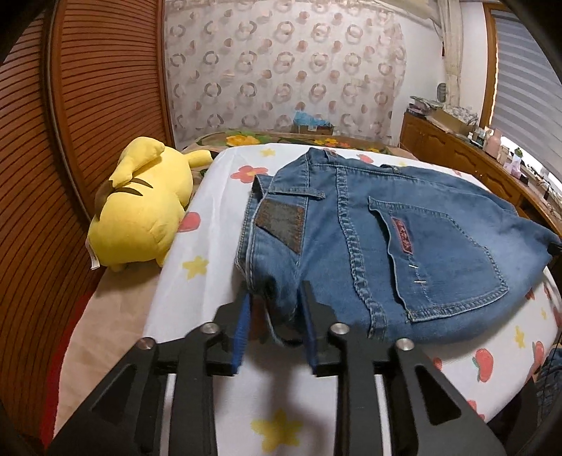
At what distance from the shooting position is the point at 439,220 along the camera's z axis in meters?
0.19

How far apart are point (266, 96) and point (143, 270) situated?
1768mm

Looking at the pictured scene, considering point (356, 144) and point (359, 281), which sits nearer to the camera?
point (359, 281)

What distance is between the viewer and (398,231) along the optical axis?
176mm

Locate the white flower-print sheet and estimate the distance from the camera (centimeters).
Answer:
[197, 246], 19.1 centimeters

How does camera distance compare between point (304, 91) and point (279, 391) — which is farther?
point (304, 91)

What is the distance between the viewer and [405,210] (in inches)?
7.82

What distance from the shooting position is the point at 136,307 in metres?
0.37

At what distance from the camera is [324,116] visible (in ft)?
5.74

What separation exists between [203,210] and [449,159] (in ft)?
6.13

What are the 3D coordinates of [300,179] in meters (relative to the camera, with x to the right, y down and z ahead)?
(0.026, -0.060, 0.222)

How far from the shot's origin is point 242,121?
1748 mm

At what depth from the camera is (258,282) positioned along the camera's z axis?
4.38 inches

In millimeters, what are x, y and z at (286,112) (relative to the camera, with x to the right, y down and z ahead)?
(99, -1106, 1721)

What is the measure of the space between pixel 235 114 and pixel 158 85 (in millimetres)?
1061

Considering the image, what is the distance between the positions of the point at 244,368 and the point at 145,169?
19.99 inches

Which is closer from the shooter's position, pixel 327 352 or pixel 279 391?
pixel 327 352

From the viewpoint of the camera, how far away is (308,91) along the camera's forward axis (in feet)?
5.21
